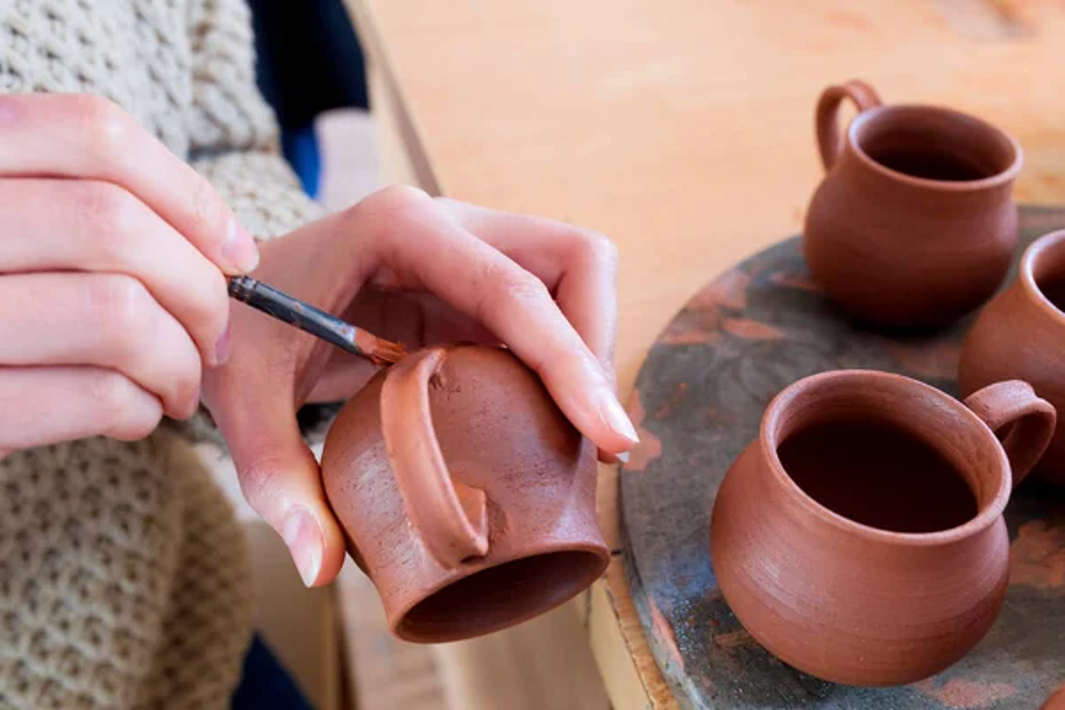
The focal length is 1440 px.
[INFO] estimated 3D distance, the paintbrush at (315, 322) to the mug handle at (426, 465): 0.079 m
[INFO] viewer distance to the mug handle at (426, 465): 0.329 m
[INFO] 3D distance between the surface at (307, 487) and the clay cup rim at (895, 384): 0.155 m
